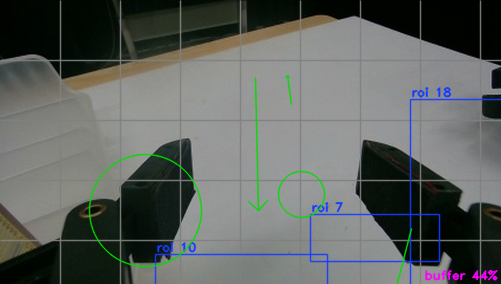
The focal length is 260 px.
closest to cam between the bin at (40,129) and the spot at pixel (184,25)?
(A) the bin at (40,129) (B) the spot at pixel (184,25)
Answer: (A) the bin at (40,129)
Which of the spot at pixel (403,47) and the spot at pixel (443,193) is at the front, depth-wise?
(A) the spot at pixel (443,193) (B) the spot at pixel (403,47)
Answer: (A) the spot at pixel (443,193)
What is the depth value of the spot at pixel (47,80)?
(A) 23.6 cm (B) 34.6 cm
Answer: (A) 23.6 cm
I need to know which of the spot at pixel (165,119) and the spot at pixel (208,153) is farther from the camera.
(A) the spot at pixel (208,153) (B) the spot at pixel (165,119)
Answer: (B) the spot at pixel (165,119)
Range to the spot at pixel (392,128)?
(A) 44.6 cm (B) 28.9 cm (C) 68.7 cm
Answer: (B) 28.9 cm
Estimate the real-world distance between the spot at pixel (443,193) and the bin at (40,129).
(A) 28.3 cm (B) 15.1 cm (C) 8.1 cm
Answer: (A) 28.3 cm
